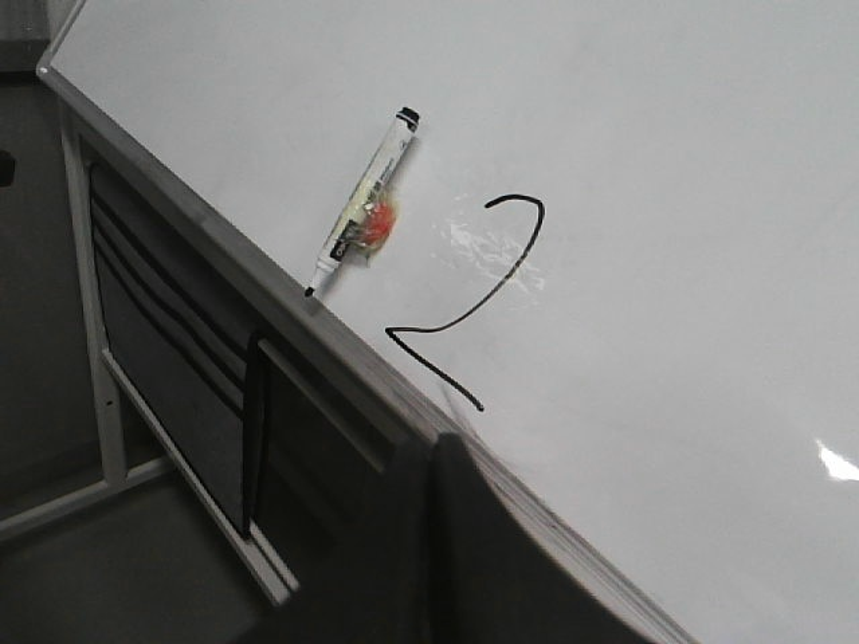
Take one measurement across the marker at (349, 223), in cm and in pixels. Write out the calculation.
Actual size ~ 13.7 cm
Endpoints: (308, 296), (413, 111)
Apparent size = sqrt((413 - 308)**2 + (296 - 111)**2) = 213 px
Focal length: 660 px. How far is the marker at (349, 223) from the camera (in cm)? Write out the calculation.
Distance = focal length * actual size / apparent size = 660 * 13.7 / 213 = 42.5 cm
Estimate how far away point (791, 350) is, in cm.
29.4
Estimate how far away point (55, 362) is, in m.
1.062
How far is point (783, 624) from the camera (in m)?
0.273
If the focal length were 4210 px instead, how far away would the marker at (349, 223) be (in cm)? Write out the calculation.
Distance = focal length * actual size / apparent size = 4210 * 13.7 / 213 = 270.8 cm
